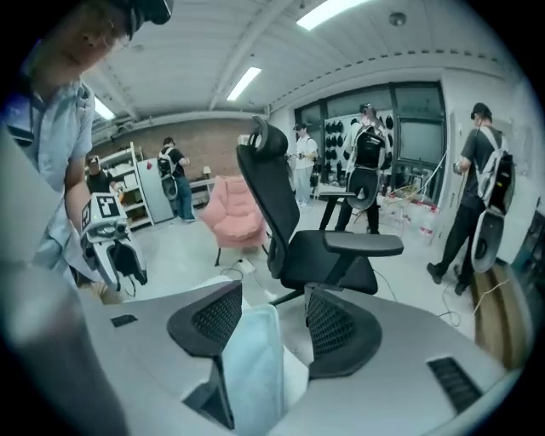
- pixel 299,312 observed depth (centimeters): 79.1
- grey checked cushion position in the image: Not in view.
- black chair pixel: 324,242
